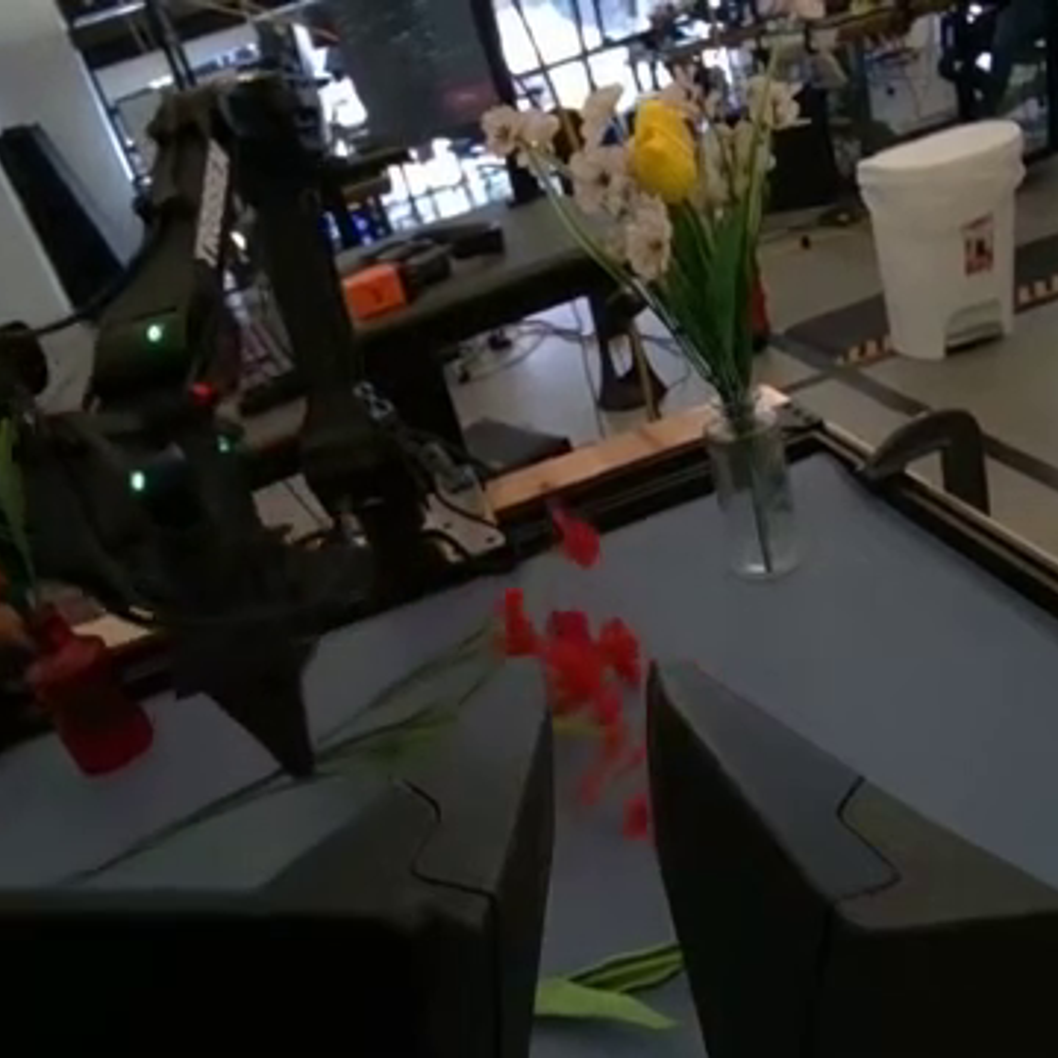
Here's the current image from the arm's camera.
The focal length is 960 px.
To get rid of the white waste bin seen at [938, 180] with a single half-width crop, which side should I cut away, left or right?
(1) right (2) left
1
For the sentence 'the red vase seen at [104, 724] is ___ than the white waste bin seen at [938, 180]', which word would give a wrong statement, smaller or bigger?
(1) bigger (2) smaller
1
